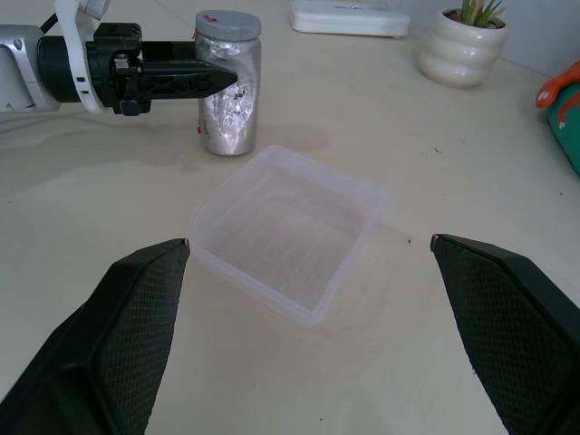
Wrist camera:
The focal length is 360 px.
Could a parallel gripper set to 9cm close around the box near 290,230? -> Nope.
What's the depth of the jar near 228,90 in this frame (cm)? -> Approx. 27.8cm.
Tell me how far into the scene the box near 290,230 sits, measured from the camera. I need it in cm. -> Approx. 27.4cm.
